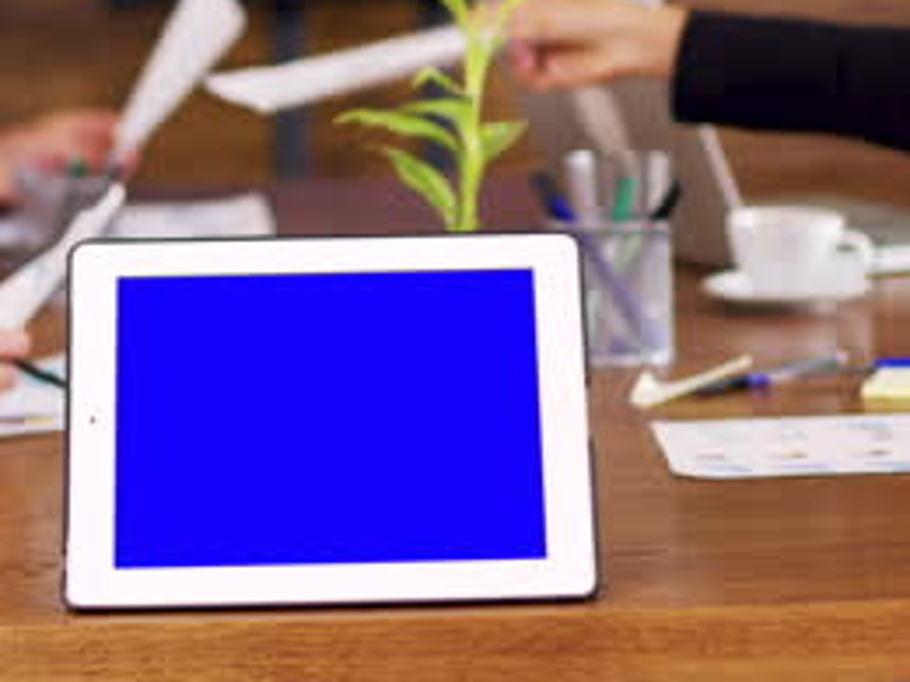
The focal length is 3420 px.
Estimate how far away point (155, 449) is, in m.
1.612
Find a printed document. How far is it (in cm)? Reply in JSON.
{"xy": [883, 445], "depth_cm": 182.4}
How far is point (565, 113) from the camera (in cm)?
246.4
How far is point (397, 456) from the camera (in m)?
1.614
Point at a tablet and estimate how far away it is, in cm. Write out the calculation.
Location: (323, 424)
Edges: (71, 424), (582, 417)
Size in the image = sqrt((582 - 71)^2 + (424 - 417)^2) = 511 px
True size: about 24.2 cm
Depth = focal length * true size / size in the image = 3420 * 24.2 / 511 = 162.0 cm
